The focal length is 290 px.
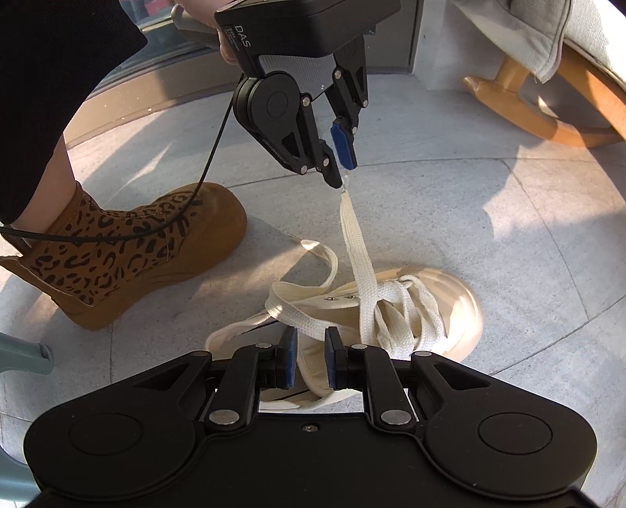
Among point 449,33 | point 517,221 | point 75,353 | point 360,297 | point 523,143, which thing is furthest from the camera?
point 523,143

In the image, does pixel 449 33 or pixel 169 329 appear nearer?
pixel 169 329

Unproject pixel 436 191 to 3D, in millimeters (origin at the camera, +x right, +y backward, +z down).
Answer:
(170, -361, -97)

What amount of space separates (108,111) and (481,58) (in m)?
0.80

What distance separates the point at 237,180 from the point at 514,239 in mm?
386

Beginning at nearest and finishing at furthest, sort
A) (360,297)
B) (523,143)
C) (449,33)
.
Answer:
(360,297) → (449,33) → (523,143)

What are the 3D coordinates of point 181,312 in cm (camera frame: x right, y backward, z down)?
(-14.0, -29.2, 5.3)

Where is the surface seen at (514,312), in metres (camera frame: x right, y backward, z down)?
(0.235, -0.275, 0.057)

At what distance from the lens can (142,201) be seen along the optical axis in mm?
375

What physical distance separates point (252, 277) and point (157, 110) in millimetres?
473

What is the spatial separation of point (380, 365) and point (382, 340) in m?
0.10

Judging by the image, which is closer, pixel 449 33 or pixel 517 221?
pixel 517 221

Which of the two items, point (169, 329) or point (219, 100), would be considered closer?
point (169, 329)

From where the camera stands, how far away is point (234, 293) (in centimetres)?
30.2

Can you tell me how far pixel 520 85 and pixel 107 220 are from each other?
0.56 m

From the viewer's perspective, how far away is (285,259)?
1.045 ft

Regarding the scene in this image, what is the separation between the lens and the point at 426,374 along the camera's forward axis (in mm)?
78

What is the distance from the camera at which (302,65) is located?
16.4 cm

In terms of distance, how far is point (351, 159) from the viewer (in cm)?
25.9

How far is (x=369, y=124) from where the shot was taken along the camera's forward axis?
1.427 ft

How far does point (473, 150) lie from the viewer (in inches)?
15.98

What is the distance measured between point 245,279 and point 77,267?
0.18 metres

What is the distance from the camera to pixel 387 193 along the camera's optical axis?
360 mm
